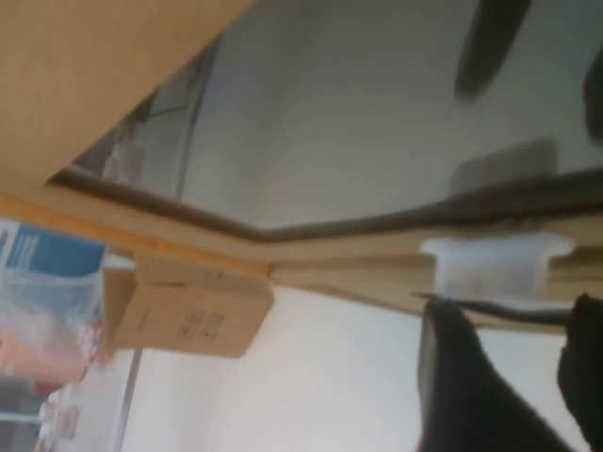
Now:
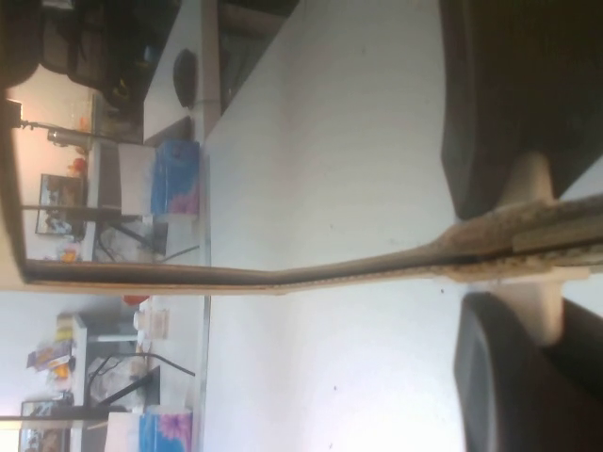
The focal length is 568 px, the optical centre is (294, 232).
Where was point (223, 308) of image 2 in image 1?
[143, 422]
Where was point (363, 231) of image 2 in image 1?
[299, 382]
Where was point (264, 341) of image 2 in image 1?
out of view
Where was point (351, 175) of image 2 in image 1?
[295, 322]
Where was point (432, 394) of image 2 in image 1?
out of view
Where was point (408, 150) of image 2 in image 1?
[351, 314]
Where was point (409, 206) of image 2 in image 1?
[347, 370]
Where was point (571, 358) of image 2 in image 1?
on the gripper
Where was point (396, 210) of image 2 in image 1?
[334, 370]
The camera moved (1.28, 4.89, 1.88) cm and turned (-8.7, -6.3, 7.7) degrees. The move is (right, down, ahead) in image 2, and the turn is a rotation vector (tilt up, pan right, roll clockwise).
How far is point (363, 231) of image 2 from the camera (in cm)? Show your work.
Same point in image 1: (299, 382)
Lens distortion: small
Without the rotation = (299, 382) rotated by (8.7, 6.3, -7.7) degrees = (375, 288)
Shift in y = 288 − 231 = 57 px
Pixels from centre = 288 − 232 = 56 px
Depth = (focal length × move down − pixels from centre × move ahead) / shift = (568 × 4.89 − 56 × 1.88) / 57 = (2777.52 − 105.28) / 57 = 2672.24 / 57 = 46.9 cm
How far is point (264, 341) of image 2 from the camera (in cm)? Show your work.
Same point in image 1: out of view, so can't triangulate
Depth by eye ≈ 67.7 cm
